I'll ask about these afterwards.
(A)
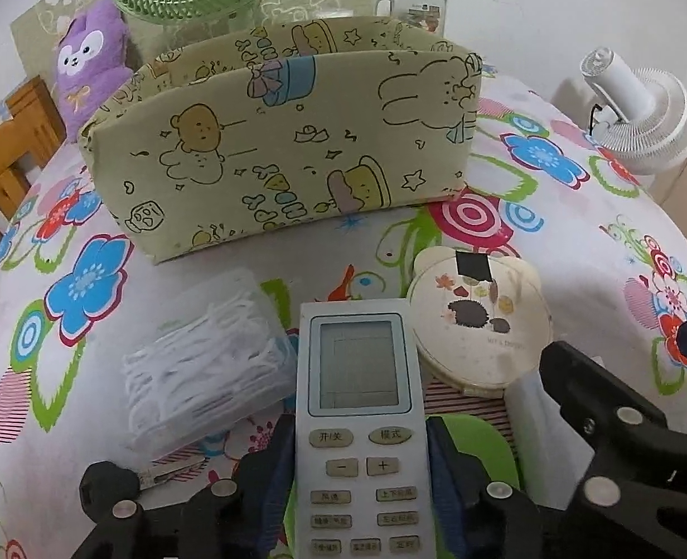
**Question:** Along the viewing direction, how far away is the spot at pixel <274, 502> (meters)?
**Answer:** approx. 0.073 meters

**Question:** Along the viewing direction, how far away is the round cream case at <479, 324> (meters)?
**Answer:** approx. 0.144 meters

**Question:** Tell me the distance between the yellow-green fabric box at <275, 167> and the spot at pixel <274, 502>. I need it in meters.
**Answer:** approx. 0.138 meters

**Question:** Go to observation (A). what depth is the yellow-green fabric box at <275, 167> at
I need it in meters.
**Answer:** approx. 0.156 meters

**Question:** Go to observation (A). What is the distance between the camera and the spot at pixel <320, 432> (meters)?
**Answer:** approx. 0.101 meters

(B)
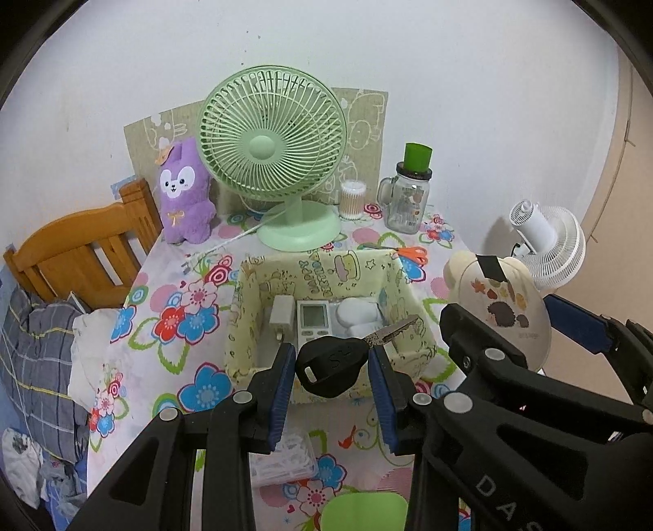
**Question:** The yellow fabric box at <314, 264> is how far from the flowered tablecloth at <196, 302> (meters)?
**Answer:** approx. 0.216 meters

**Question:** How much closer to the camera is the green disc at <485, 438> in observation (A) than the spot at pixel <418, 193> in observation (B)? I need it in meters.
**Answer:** 0.320 meters

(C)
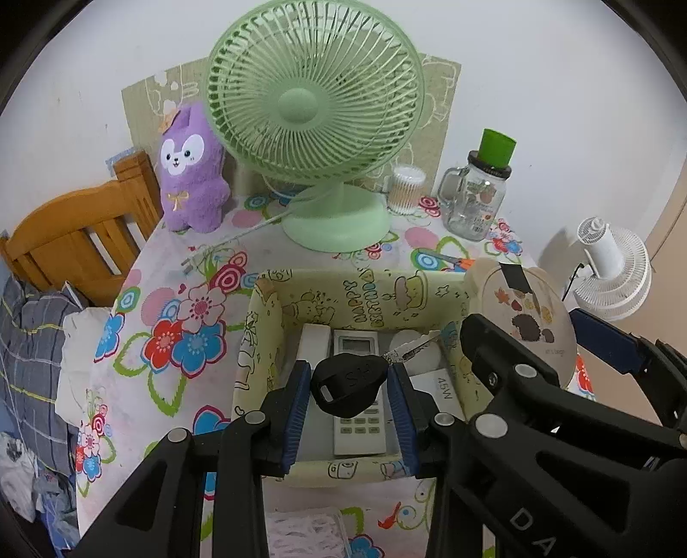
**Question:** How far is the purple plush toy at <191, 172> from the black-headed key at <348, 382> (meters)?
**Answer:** approx. 0.383 meters

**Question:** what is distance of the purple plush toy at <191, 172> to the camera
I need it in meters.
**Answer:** approx. 0.312 meters

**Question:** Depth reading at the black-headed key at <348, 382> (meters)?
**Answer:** approx. 0.113 meters

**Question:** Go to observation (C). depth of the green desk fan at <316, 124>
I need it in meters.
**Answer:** approx. 0.190 meters

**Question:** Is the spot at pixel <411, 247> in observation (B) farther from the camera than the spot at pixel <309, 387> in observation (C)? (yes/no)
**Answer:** yes

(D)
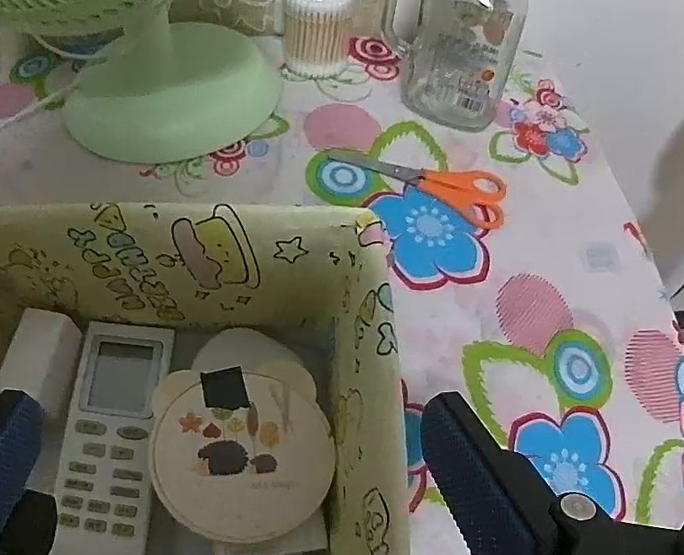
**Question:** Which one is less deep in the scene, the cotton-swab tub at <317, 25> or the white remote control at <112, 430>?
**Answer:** the white remote control

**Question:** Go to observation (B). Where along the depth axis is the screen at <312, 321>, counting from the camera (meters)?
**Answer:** approx. 0.319 meters

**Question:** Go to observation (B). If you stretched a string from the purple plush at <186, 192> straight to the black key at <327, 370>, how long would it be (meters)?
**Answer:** approx. 0.468 meters

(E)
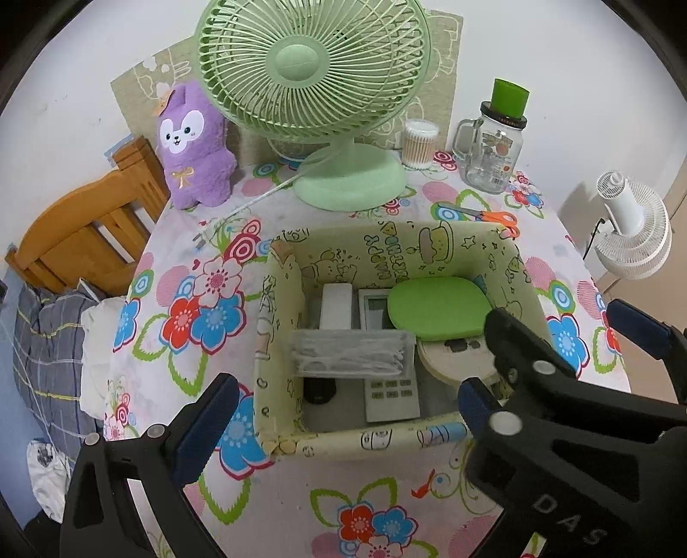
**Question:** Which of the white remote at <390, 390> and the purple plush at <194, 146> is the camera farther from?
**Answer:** the purple plush

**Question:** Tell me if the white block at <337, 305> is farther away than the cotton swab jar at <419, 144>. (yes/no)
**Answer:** no

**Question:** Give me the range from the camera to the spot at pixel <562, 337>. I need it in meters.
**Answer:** approx. 0.233 meters

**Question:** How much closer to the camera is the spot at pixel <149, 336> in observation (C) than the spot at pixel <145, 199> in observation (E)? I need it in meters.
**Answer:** 0.125 meters

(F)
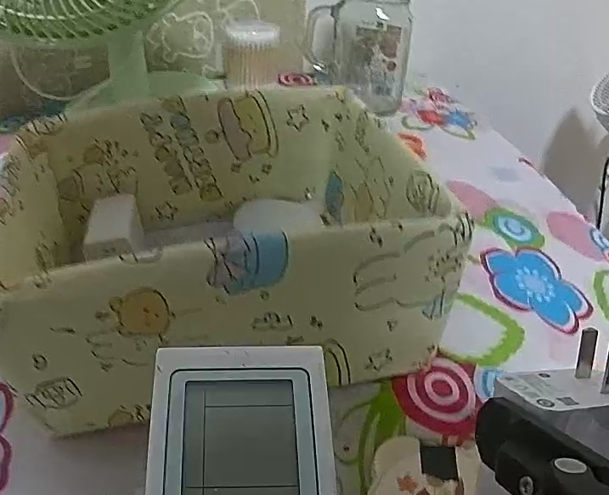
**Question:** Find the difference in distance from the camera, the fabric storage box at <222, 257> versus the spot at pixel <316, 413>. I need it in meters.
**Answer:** approx. 0.054 meters

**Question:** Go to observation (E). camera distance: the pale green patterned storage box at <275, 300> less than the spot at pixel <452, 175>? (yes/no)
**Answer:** yes

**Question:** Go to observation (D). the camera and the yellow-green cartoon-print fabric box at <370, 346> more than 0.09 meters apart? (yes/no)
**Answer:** yes

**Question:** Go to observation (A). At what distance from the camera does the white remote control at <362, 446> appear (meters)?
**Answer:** approx. 0.098 meters

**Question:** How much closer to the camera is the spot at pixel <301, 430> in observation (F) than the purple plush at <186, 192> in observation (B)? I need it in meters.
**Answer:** 0.297 meters

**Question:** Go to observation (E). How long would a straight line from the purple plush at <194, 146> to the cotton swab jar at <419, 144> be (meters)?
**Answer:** approx. 0.341 meters

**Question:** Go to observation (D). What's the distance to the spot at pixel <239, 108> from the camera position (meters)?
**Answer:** approx. 0.355 meters

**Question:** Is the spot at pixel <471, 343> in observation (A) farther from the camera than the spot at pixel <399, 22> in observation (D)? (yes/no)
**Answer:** no

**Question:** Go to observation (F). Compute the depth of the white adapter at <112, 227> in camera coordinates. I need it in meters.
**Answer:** approx. 0.270 meters

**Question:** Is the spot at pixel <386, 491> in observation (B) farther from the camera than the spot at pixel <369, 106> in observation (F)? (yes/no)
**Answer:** no

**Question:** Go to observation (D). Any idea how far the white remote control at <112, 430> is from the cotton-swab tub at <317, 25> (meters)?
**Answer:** approx. 0.317 meters

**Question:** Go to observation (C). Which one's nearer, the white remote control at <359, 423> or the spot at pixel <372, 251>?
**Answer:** the white remote control at <359, 423>

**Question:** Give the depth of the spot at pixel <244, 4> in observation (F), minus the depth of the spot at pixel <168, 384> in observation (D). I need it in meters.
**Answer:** 0.353 meters

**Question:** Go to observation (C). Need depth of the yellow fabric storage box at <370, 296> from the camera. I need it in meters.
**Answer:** approx. 0.231 meters

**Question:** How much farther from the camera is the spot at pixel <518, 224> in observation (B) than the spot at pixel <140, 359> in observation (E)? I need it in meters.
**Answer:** 0.288 meters

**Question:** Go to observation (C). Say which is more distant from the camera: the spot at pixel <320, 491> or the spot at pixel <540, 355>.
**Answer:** the spot at pixel <320, 491>

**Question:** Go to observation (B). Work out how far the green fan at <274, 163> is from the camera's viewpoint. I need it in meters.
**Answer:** approx. 0.299 meters

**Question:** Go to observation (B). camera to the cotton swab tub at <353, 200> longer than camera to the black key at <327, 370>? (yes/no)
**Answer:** yes

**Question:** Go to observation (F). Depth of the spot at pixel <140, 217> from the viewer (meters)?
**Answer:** approx. 0.315 meters

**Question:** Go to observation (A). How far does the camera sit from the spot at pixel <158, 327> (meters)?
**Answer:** approx. 0.163 meters

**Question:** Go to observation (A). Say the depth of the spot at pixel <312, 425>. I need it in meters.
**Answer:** approx. 0.103 meters

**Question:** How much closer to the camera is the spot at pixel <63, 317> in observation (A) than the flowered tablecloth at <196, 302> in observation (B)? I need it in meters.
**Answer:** 0.196 meters

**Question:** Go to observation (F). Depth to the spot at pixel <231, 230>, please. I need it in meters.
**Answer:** approx. 0.331 meters

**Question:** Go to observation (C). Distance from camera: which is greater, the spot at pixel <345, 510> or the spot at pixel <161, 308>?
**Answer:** the spot at pixel <161, 308>

